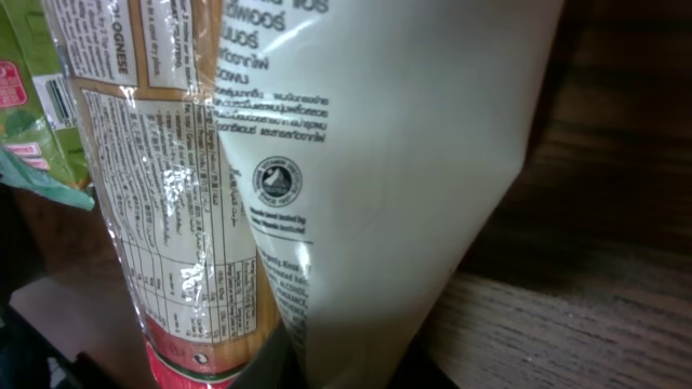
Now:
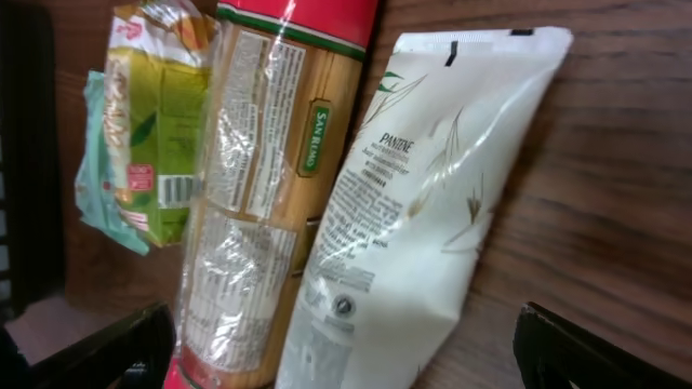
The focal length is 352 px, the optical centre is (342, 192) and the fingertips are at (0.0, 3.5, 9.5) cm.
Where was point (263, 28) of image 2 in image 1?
out of view
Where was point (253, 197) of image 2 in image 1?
[155, 51]
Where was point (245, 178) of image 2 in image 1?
[126, 14]
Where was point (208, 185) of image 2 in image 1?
[68, 46]
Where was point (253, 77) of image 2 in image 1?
out of view
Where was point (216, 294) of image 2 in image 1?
[156, 237]
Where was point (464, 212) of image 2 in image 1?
out of view
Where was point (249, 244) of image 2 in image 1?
[175, 142]
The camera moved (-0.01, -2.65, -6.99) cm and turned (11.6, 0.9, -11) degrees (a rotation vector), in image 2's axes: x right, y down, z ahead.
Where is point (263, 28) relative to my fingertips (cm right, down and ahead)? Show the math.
Match in image 1: out of view, so can't triangulate
Depth by eye ≈ 13.7 cm
Right of the camera = (x − centre x) × depth ÷ focal length = (263 − 342) × 13.7 ÷ 352 = -3.1 cm
Down from the camera = (y − centre y) × depth ÷ focal length = (28 − 192) × 13.7 ÷ 352 = -6.4 cm
From the fingertips = (right, down, depth) − fingertips = (-3.1, -6.4, 13.7) − (0.0, 3.5, 9.5) = (-3.1, -9.9, 4.2) cm
Between the fingers? no
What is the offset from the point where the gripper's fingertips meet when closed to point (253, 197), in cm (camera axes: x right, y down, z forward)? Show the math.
Match in image 1: (155, 51)
Lens distortion: small
With the camera's turn undone = (155, 51) rotated by (-11.6, -0.9, 11) degrees = (183, 96)
Disparity in y = 96 − 197 = -101 px
Pixels from centre = 96 − 192 = -96 px
Depth = (focal length × move down − pixels from centre × move ahead) ÷ disparity = (352 × (-2.65) − (-96) × (-6.99)) ÷ (-101) = (-932.8 − 671.04) ÷ (-101) = -1603.84 ÷ (-101) = 15.9 cm
Right of the camera = (x − centre x) × depth ÷ focal length = (253 − 342) × 15.9 ÷ 352 = -4.0 cm
Down from the camera = (y − centre y) × depth ÷ focal length = (197 − 192) × 15.9 ÷ 352 = 0.2 cm
From the fingertips = (right, down, depth) − fingertips = (-4.0, 0.2, 15.9) − (0.0, 3.5, 9.5) = (-4.0, -3.3, 6.4) cm
Between the fingers? no
